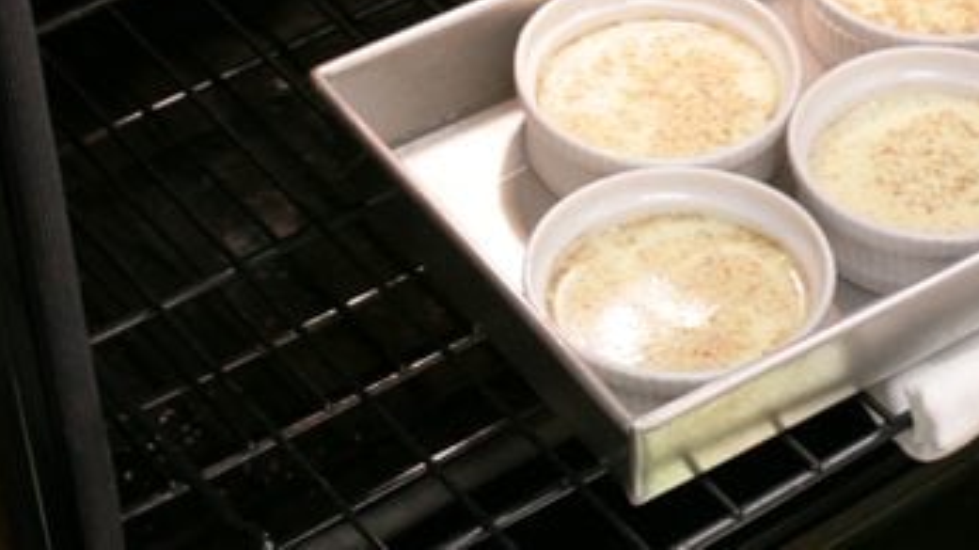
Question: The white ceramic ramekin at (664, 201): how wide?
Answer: Approximately 0.1 meters.

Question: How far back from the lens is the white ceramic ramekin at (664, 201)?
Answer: Approximately 1.5 meters.

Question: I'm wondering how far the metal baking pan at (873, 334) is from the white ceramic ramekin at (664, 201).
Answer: Approximately 0.1 meters.

